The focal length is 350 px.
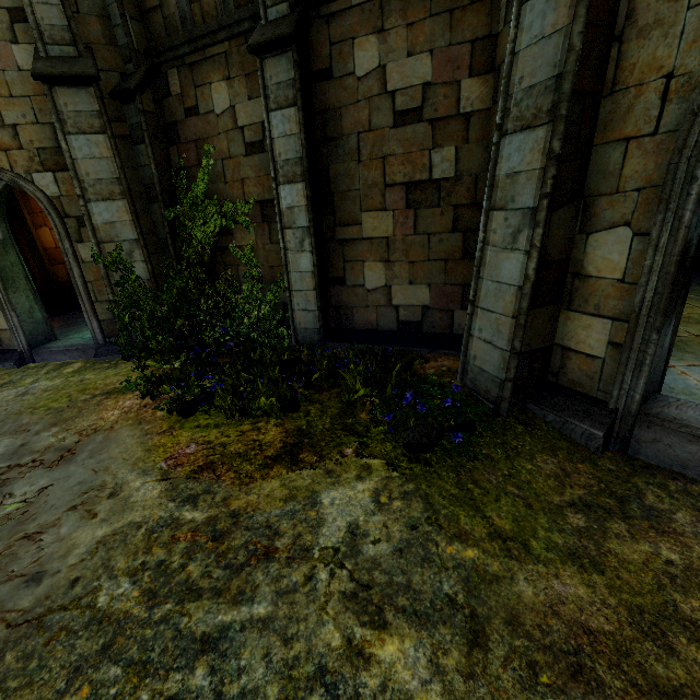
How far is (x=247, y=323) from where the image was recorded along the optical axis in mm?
7699

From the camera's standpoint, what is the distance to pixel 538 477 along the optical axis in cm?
360

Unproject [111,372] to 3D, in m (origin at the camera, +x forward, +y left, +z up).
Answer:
(7.09, 4.84, -0.45)

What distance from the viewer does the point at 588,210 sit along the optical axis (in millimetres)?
3836

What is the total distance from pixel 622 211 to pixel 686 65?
3.85 ft

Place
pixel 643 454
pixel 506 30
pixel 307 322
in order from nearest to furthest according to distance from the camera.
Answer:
pixel 643 454
pixel 506 30
pixel 307 322

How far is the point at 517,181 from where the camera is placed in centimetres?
388

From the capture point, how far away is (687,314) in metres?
7.02

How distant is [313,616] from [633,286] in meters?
4.22

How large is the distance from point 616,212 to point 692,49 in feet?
4.26

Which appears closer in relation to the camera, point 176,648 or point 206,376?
point 176,648

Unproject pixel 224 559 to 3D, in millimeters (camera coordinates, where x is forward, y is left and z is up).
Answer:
(2887, 1033, -1728)

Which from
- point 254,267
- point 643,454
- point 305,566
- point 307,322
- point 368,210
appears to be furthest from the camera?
point 254,267

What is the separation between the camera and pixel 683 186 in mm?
3113

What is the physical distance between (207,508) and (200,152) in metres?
7.22

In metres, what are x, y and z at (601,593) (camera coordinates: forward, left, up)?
(2.58, -1.85, -1.80)

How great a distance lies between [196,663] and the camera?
2.23 metres

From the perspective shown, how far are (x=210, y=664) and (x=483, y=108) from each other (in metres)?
6.97

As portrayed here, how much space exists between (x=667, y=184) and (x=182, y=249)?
851 centimetres

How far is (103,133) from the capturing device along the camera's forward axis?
6.74 m

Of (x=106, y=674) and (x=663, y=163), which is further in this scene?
(x=663, y=163)

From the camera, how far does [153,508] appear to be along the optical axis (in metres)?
3.49

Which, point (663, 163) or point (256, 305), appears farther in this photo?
point (256, 305)
